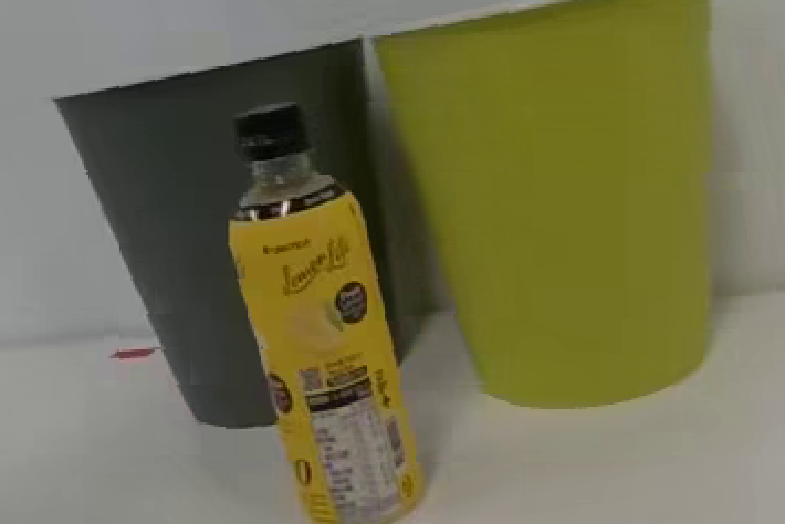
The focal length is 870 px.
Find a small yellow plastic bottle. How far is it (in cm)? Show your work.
Pixel: (326, 348)
Edges: (262, 358), (387, 328)
Span in pixels = √((387 − 262)² + (358 − 328)²) = 129 px
Real span ≈ 6.0 cm
Distance from the camera = focal length × real span / span in pixels = 870 × 6.0 / 129 = 40.5 cm
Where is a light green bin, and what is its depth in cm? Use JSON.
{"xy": [569, 186], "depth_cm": 46.0}
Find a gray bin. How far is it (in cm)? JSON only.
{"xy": [213, 231], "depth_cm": 51.1}
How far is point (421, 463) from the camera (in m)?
0.490
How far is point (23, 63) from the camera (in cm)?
72.7
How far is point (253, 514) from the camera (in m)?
0.470
